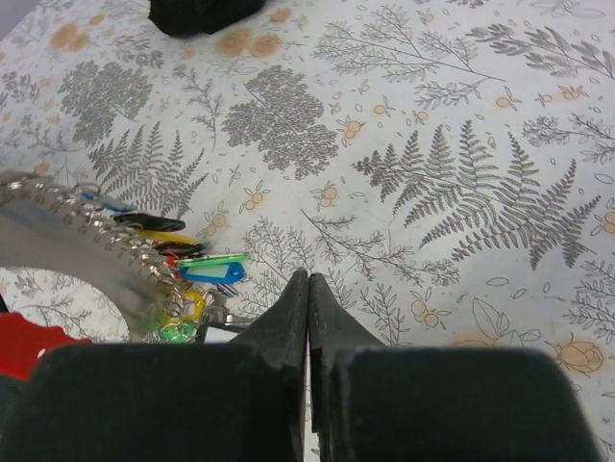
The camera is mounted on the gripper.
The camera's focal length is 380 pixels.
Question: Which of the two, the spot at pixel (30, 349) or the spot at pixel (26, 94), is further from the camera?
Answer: The spot at pixel (26, 94).

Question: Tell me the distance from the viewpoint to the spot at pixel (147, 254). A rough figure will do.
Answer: 24 cm.

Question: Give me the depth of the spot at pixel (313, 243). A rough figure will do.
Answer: 27 cm.

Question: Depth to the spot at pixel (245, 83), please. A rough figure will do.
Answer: 35 cm.

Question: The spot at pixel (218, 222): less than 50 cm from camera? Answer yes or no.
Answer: Yes.

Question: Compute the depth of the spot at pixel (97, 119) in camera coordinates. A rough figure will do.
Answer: 40 cm.

